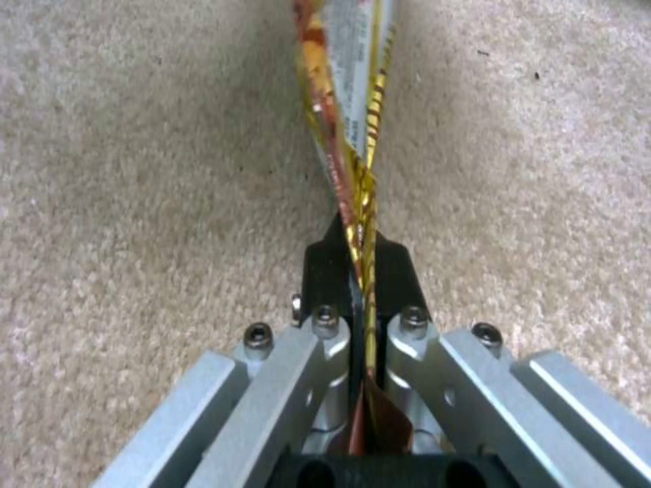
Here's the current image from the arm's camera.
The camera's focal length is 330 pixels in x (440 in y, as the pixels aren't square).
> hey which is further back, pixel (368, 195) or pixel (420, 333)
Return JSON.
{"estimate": "pixel (368, 195)"}
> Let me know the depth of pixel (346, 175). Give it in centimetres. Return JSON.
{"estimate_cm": 12.0}
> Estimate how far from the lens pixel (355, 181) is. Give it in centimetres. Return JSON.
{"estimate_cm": 12.1}
